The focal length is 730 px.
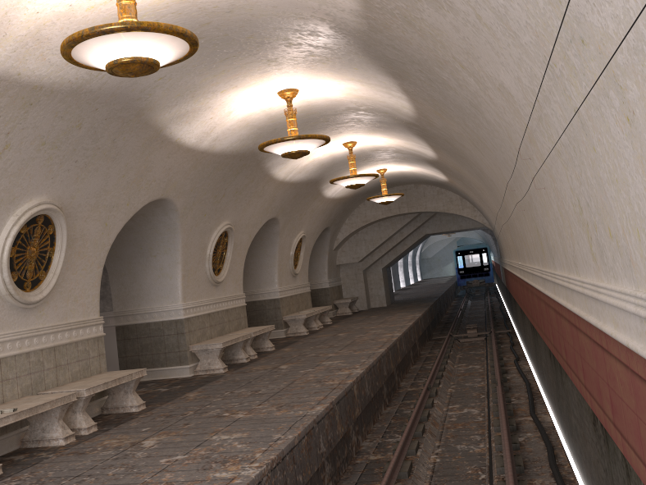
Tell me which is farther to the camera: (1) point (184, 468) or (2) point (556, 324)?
(2) point (556, 324)

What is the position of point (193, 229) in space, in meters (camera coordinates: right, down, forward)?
(-2.22, -0.23, 12.43)

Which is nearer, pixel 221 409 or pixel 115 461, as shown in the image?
pixel 115 461

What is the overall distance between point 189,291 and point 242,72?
5.01 meters

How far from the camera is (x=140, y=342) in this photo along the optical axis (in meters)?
12.4

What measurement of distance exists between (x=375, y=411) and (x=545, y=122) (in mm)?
8756

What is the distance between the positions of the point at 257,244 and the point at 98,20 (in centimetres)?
1180

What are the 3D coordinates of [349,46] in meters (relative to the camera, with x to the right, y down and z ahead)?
(0.28, -2.03, 7.50)

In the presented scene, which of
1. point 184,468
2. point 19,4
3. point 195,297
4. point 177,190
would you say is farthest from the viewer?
point 195,297

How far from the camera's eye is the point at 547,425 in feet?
34.2

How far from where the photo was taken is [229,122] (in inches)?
415

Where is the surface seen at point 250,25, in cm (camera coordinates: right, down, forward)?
(-73, -218, 719)

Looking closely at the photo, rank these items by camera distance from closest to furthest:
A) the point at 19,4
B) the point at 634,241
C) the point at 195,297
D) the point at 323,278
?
the point at 634,241 → the point at 19,4 → the point at 195,297 → the point at 323,278

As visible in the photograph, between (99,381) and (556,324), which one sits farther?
(99,381)

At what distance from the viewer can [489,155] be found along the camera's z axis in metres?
8.40

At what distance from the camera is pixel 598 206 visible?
334cm

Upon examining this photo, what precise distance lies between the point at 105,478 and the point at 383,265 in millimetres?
21093

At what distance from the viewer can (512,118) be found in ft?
16.5

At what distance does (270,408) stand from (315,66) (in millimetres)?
4079

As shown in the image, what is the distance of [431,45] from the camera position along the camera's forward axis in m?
5.63

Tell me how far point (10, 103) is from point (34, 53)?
62cm

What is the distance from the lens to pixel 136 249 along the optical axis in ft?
40.1

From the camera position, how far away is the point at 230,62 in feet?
27.4
